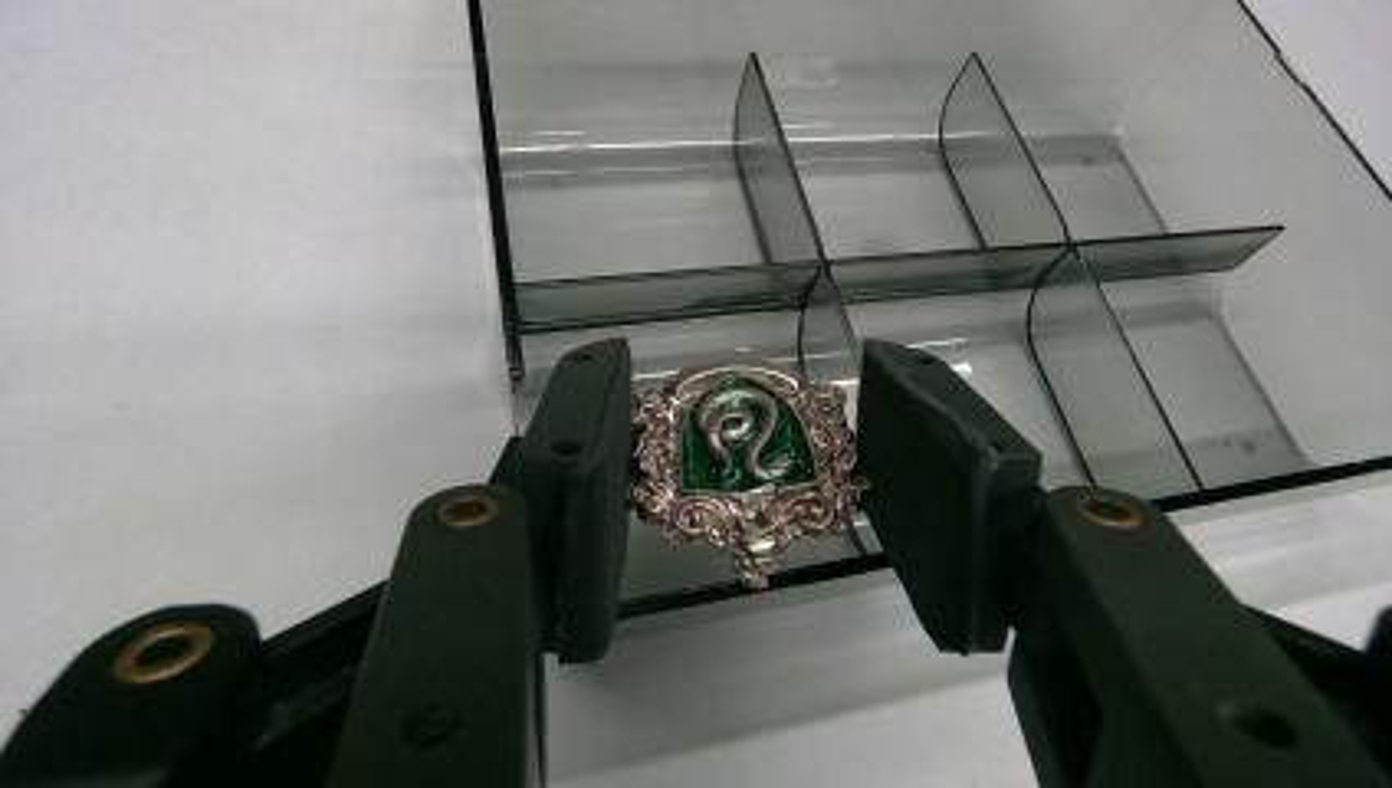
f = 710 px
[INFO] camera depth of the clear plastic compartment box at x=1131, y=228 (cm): 19
